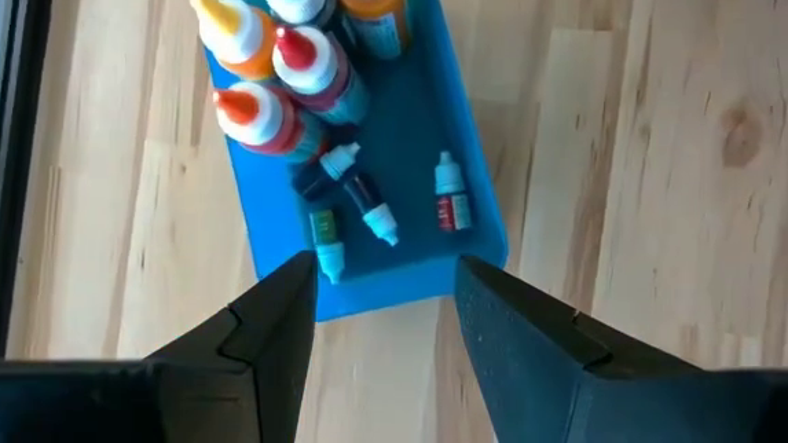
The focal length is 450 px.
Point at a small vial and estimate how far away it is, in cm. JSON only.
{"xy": [453, 204], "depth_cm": 26.1}
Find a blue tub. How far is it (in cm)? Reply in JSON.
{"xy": [398, 275], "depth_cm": 27.4}
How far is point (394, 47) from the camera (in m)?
0.265
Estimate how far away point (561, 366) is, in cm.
6.4
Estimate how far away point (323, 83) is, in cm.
20.3
